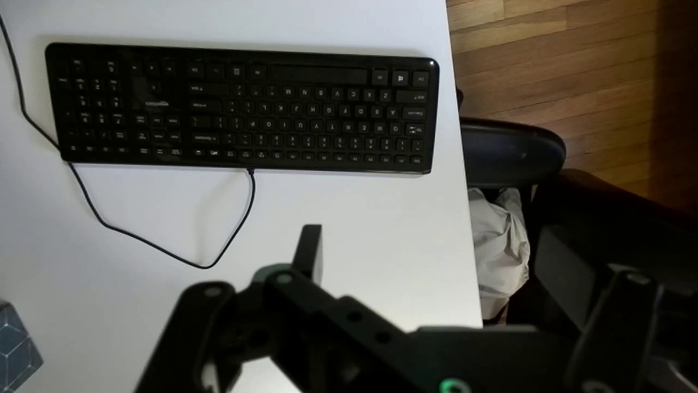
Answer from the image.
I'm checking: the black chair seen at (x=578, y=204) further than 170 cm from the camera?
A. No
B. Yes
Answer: A.
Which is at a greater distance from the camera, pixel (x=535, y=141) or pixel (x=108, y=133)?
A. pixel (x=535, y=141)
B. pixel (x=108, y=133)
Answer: A.
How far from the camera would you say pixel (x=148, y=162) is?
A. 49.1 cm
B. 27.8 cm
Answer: A.
